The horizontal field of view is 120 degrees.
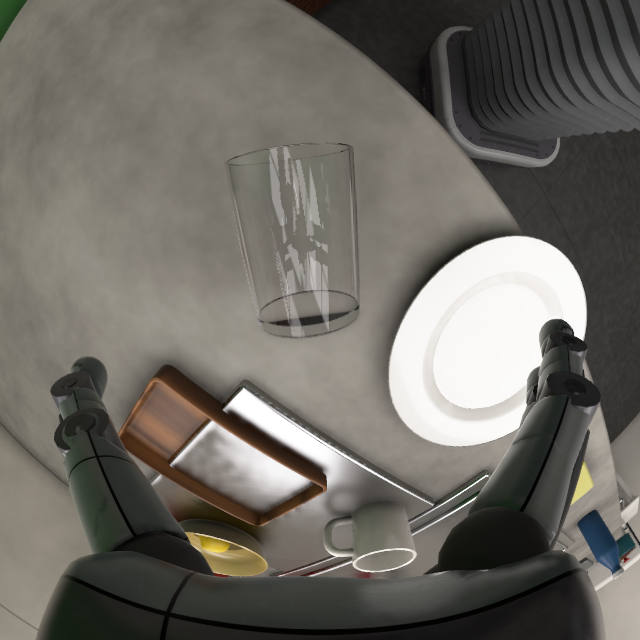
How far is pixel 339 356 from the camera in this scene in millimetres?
270

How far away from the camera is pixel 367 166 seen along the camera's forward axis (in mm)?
208

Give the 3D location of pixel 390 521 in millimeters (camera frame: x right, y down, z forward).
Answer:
(86, 245, 310)

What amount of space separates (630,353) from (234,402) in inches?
97.79

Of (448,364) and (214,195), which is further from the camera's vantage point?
(448,364)

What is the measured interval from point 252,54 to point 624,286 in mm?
2087

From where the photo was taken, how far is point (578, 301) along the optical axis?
0.755ft

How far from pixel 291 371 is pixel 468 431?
202 millimetres

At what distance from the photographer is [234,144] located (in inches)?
7.89

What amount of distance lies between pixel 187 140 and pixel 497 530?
0.893ft

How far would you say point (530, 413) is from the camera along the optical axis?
60 millimetres

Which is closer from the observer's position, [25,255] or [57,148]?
[57,148]

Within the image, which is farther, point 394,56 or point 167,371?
point 394,56

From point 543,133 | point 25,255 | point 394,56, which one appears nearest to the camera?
point 25,255

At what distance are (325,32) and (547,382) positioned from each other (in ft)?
0.87

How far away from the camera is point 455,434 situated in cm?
29.0

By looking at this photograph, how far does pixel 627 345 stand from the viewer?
1.30 metres

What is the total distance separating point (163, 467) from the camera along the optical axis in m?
0.31

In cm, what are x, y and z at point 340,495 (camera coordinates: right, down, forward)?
(2.5, 21.6, 33.4)

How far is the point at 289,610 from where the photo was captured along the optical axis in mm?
22

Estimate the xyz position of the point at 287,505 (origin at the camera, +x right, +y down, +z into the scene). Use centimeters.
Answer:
(-4.0, 23.0, 33.0)

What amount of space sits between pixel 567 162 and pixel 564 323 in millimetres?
1503

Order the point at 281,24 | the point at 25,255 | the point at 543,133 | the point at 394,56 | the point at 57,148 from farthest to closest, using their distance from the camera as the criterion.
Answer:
the point at 394,56 > the point at 543,133 > the point at 25,255 > the point at 57,148 > the point at 281,24
